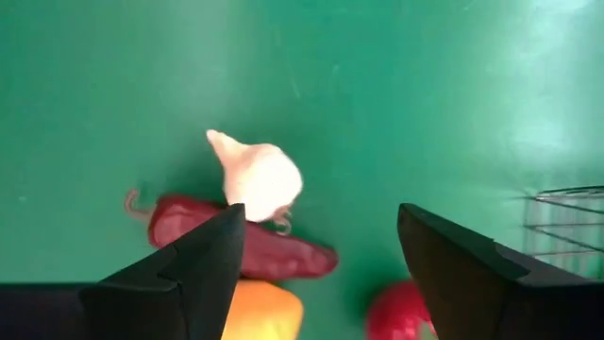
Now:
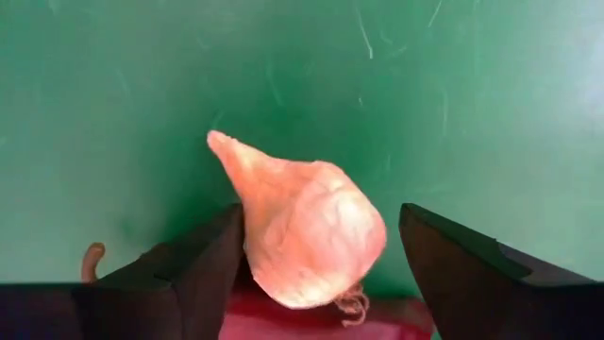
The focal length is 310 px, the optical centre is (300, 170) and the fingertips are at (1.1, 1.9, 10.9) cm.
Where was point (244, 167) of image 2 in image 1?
[226, 149]
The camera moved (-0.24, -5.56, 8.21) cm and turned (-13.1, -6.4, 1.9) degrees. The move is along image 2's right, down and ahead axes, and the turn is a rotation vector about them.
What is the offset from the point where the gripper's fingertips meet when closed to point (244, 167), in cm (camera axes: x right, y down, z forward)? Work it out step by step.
Match in image 1: (226, 149)
Lens distortion: small
With the camera's turn undone = (226, 149) rotated by (13.1, 6.4, -1.9) degrees = (258, 79)
Shift in y = 79 - 167 = -88 px
Pixels from centre = 79 - 170 = -91 px
Depth = (focal length × move down - pixels from centre × move ahead) / shift = (310 × (-5.56) - (-91) × 8.21) / (-88) = (-1723.6 - (-747.11)) / (-88) = -976.49 / (-88) = 11.1 cm
Right of the camera = (x - centre x) × depth / focal length = (244 - 300) × 11.1 / 310 = -2.0 cm
Down from the camera = (y - centre y) × depth / focal length = (167 - 170) × 11.1 / 310 = -0.1 cm
Offset = (right, down, depth) - fingertips = (-2.0, -0.1, 11.1) - (1.1, 1.9, 10.9) = (-3.1, -2.0, 0.2) cm
Between the fingers? maybe
